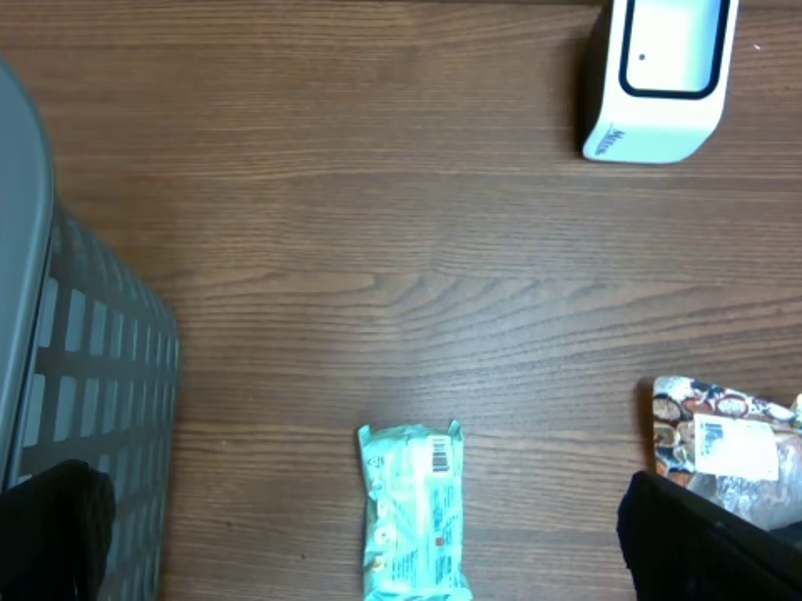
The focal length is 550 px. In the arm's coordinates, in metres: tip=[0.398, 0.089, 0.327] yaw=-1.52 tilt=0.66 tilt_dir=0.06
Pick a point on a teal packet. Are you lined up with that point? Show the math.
Teal packet: pixel (413, 453)
Spot straight below the gripper: (362, 432)
Gap right in the image ≈ 0.037 m
Gap up in the image ≈ -0.014 m
Image right, in the arm's axes = (cos(yaw), sin(yaw)) = (cos(-1.52), sin(-1.52)) = (0.051, -0.999)
Image up, in the arm's axes = (-sin(yaw), cos(yaw)) = (0.999, 0.051)
Move = gap right × image right + gap up × image up = 0.037 × (0.051, -0.999) + (-0.014) × (0.999, 0.051) = (-0.012, -0.038) m
New position = tip + move = (0.398, 0.089) + (-0.012, -0.038) = (0.386, 0.051) m
Distance to move = √((-0.012)² + (-0.038)²) = 0.040 m
Lined up (within 0.02 m)? 0.040 ≥ 0.02, so no
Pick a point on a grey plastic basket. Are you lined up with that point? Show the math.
Grey plastic basket: pixel (0, 336)
Spot straight below the gripper: (362, 432)
Gap right in the image ≈ -0.101 m
Gap up in the image ≈ 0.035 m
Image right, in the arm's axes = (cos(yaw), sin(yaw)) = (cos(-1.52), sin(-1.52)) = (0.051, -0.999)
Image up, in the arm's axes = (-sin(yaw), cos(yaw)) = (0.999, 0.051)
Move = gap right × image right + gap up × image up = -0.101 × (0.051, -0.999) + 0.035 × (0.999, 0.051) = (0.030, 0.103) m
New position = tip + move = (0.398, 0.089) + (0.030, 0.103) = (0.428, 0.192) m
Distance to move = √(0.030² + 0.103²) = 0.107 m
Lined up (within 0.02 m)? 0.107 ≥ 0.02, so no
